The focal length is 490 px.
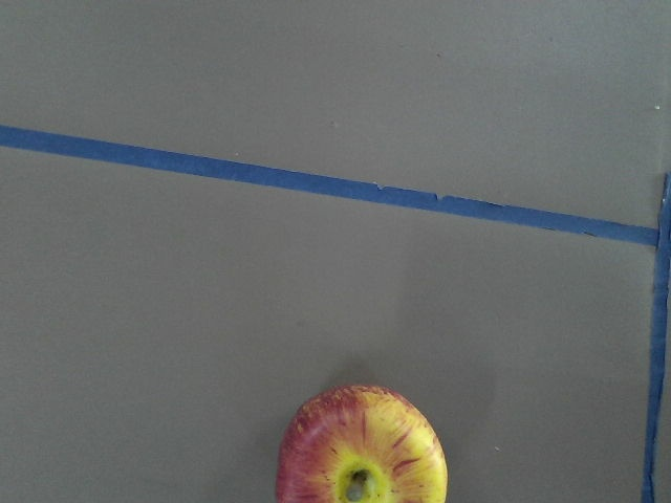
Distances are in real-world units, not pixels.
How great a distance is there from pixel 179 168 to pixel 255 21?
87mm

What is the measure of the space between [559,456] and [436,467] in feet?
0.34

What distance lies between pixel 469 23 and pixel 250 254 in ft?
0.57

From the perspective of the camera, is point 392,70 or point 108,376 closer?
point 108,376

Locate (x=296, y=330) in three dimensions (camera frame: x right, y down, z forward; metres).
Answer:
(-0.020, 0.038, 0.245)

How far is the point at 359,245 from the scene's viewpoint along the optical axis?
0.25 meters

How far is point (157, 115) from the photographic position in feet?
0.80

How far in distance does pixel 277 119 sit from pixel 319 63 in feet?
0.13

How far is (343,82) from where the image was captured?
0.849ft

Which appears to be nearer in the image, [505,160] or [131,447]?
[131,447]

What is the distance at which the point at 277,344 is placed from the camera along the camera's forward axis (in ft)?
0.80

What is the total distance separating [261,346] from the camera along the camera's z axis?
24.3cm

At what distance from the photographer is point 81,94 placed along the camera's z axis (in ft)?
0.79

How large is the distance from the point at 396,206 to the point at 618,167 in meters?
0.13

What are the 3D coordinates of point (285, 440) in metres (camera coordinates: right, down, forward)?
(-0.021, 0.076, 0.200)

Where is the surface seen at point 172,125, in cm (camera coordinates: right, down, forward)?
(-8.2, -6.5, 24.6)

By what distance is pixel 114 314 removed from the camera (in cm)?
23.5

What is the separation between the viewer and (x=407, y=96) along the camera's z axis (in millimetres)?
263

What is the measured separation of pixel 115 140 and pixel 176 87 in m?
0.04

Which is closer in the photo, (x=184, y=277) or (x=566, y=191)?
(x=184, y=277)

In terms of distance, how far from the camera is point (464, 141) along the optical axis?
0.27m
